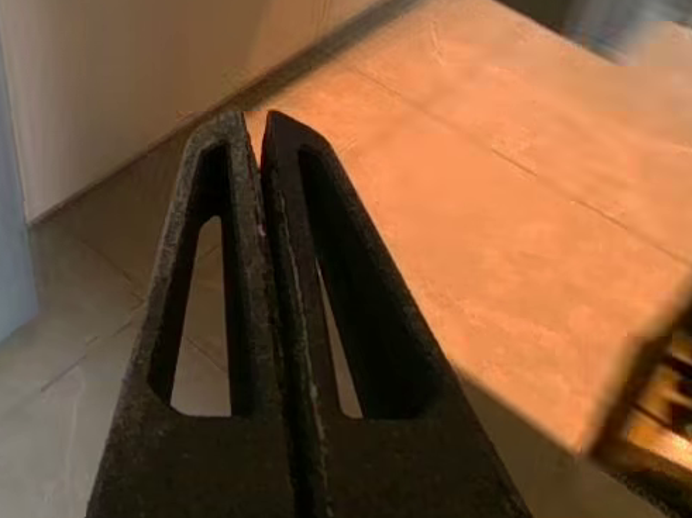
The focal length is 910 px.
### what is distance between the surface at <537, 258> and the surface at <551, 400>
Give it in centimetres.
23.2 cm

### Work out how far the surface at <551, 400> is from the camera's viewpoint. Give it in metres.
1.224 m

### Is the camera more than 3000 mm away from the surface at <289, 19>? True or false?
False

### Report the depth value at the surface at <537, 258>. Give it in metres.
1.370 m

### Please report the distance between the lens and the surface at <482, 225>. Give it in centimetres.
139.3 cm

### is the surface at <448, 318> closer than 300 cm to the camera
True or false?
True

